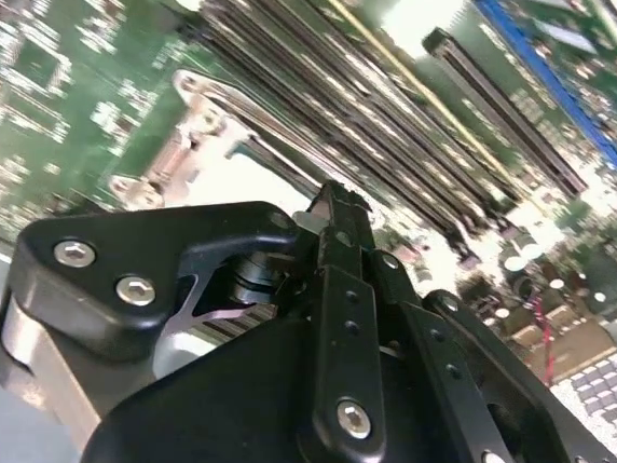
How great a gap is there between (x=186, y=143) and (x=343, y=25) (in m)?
0.071

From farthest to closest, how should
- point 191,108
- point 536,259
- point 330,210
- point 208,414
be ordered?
point 536,259
point 191,108
point 330,210
point 208,414

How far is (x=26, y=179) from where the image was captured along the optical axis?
7.06 inches

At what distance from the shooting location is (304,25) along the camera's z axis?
0.142 meters

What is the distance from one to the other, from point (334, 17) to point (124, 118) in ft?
0.285

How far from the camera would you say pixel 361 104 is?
0.521 ft

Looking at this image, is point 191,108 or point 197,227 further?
point 191,108

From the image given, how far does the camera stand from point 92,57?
15.1cm

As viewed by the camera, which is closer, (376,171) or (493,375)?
(493,375)

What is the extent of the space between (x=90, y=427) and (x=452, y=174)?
156 millimetres

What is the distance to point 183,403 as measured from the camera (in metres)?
0.061

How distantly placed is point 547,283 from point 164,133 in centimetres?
18.9

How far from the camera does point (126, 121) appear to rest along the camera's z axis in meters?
0.165

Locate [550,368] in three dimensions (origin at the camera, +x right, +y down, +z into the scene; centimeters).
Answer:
(12.0, 6.8, 20.9)

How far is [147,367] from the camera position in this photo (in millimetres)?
71

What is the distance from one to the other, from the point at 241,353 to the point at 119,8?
128 millimetres

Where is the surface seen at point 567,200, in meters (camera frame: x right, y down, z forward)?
(0.114, -0.014, 0.187)

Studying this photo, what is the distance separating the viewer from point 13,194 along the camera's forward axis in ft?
0.603

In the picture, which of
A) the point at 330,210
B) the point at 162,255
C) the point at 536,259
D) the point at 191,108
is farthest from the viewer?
the point at 536,259

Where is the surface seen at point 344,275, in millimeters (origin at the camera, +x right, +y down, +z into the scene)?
(8, 10, 99)

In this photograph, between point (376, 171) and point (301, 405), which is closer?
point (301, 405)

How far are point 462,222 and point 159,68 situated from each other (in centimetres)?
13.8

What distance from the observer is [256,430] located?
2.44 inches
